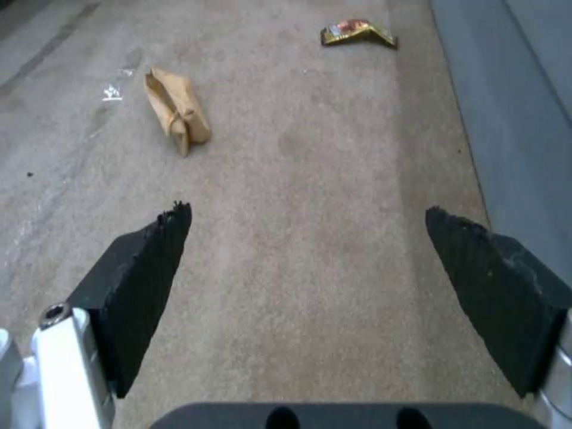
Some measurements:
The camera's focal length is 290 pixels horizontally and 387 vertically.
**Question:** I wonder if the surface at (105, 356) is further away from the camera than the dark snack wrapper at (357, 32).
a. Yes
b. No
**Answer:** b. No

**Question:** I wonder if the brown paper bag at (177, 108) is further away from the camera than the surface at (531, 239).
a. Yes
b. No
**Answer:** a. Yes

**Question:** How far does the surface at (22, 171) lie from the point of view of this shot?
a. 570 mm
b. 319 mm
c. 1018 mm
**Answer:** a. 570 mm

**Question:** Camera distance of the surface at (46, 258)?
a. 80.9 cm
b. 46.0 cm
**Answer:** b. 46.0 cm

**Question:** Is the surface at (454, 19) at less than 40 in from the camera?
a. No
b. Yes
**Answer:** b. Yes

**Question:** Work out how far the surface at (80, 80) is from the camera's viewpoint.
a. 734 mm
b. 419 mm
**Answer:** a. 734 mm

